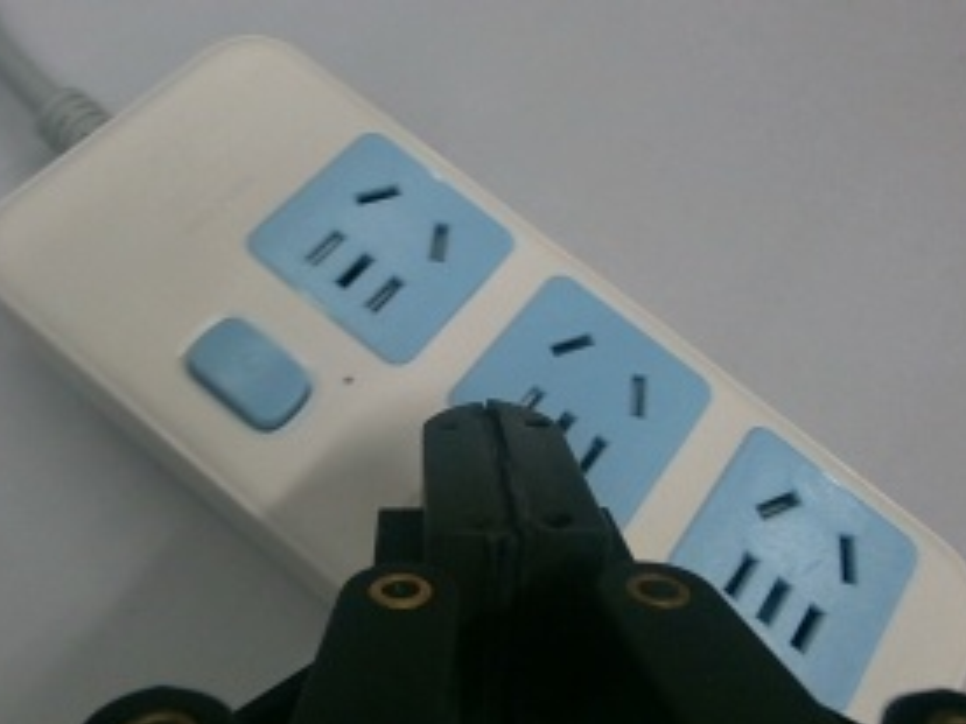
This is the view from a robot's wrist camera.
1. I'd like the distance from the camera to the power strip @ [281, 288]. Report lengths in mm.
The power strip @ [281, 288] sits about 123 millimetres away.
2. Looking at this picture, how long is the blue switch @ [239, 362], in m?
Looks like 0.019 metres.
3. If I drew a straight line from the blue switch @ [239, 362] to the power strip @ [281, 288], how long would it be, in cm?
Straight line: 1.5 centimetres.
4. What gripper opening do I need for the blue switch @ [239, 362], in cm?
1.3 centimetres
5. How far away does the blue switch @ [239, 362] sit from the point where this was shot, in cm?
It's roughly 11.6 centimetres from the lens.
